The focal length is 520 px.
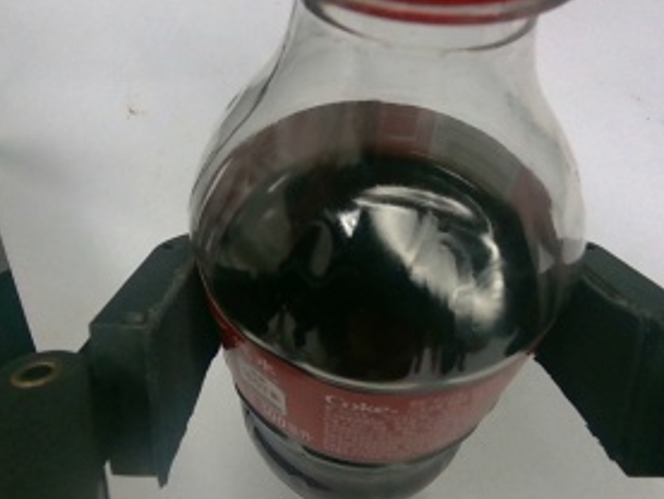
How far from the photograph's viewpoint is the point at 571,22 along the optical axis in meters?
0.308

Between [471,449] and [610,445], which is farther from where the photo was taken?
[471,449]

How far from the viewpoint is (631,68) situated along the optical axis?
0.930 feet

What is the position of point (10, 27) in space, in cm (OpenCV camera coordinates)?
(-20.7, -14.3, 32.7)

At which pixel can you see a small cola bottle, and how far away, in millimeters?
[382,281], 69 millimeters

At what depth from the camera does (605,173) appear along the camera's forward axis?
0.800 feet

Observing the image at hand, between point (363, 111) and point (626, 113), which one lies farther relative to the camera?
point (626, 113)

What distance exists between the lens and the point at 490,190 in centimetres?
6.9

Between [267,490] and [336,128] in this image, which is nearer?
[336,128]

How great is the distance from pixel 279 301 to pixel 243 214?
0.013m

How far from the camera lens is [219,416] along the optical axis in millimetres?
188

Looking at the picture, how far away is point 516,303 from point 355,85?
0.037 meters

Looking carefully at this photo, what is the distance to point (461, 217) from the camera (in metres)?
0.069

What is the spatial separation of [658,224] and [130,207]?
0.777ft

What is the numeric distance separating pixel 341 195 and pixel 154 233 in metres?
0.185

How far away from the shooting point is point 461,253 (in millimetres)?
69

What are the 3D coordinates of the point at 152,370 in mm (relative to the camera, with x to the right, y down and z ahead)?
(-24, 16, 71)

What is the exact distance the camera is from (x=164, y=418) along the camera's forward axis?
7.5 centimetres
